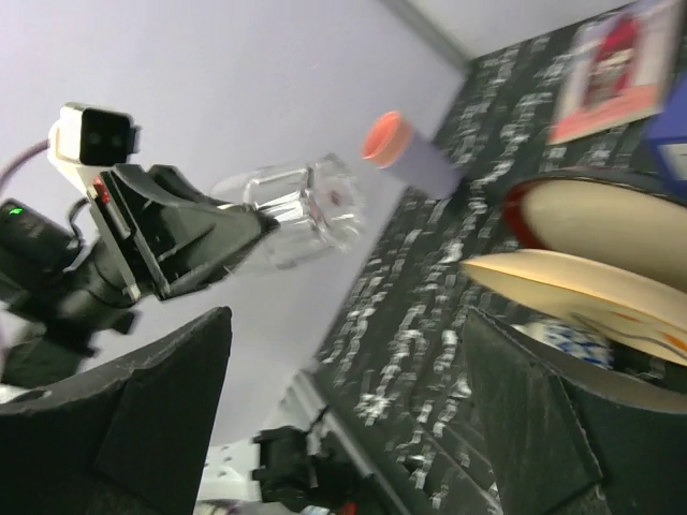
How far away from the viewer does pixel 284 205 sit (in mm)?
241

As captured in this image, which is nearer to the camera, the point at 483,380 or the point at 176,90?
the point at 483,380

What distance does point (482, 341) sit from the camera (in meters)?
0.12

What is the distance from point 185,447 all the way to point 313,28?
79.0cm

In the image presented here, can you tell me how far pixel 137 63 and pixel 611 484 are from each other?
77.7 cm

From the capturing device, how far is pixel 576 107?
559mm

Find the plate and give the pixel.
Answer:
(569, 293)

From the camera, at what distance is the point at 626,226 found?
0.29 meters

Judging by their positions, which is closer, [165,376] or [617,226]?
[165,376]

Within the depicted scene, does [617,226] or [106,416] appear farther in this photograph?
[617,226]

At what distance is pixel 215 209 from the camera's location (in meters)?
0.25

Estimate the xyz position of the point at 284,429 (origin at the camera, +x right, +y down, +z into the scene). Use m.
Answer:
(-0.082, 0.220, 0.551)

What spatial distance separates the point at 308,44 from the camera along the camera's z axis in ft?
2.45

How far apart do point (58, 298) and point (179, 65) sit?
50.1 cm

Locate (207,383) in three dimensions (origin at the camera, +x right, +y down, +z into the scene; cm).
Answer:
(-4.2, 3.6, 12.4)

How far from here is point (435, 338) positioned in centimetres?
59.3

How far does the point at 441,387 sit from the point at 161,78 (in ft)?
2.08

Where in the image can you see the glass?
[306, 209]

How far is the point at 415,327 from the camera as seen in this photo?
63.6 cm
